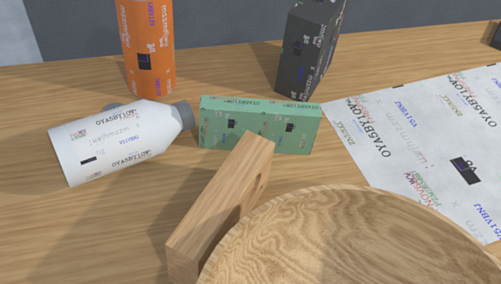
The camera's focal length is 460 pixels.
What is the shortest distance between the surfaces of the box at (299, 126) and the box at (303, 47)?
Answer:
54 millimetres.
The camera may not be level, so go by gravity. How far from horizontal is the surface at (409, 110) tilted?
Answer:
0 degrees.
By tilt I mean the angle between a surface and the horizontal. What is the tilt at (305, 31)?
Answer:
90 degrees.
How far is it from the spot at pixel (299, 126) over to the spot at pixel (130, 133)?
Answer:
158 millimetres.
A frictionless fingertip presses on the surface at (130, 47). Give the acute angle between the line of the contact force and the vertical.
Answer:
90 degrees.
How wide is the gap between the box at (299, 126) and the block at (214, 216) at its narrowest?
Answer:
28 millimetres.
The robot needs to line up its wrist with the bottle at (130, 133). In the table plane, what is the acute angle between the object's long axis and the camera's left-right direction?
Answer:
30 degrees.
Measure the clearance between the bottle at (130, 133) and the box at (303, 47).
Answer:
113 millimetres.
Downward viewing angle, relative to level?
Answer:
51 degrees.
